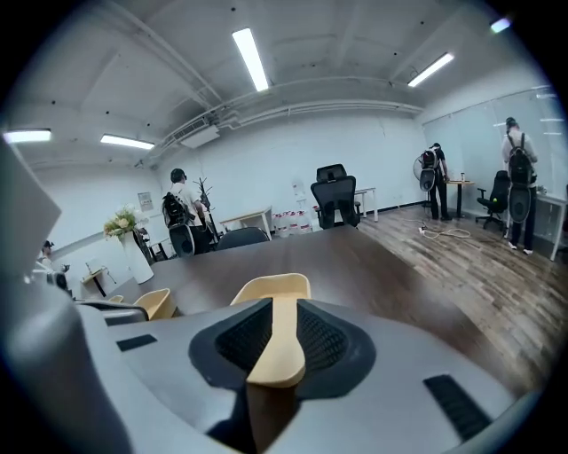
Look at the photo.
The spot at (328, 179) sits 4 feet from the camera.
The spot at (397, 156) sits deeper in the scene than the spot at (334, 166), by 4 feet.
Relative to the camera, the spot at (302, 148) is deeper than the spot at (247, 272) by 8 feet.
The direct distance between the spot at (248, 219) and the spot at (334, 166) works out to 8 feet.
The depth at the spot at (311, 147) is 9 feet.
